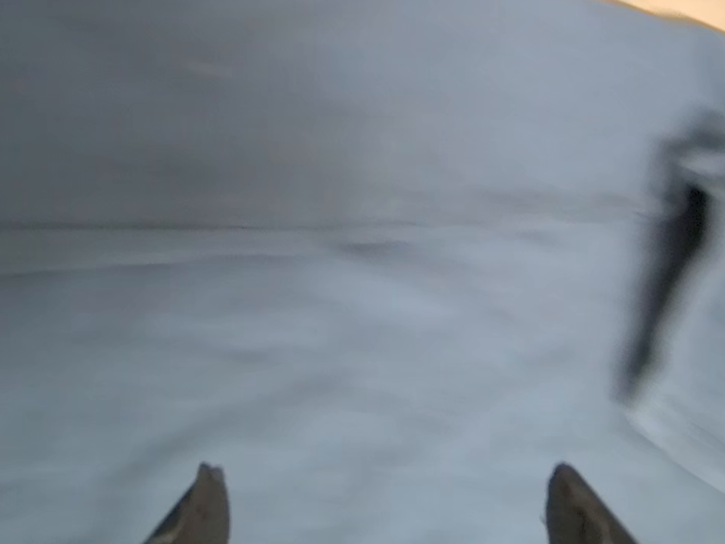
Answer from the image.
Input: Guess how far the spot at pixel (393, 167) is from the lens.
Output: Around 180 millimeters.
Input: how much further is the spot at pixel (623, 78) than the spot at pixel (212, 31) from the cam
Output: Looks like 69 millimeters.
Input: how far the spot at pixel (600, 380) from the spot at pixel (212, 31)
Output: Just about 195 millimeters.
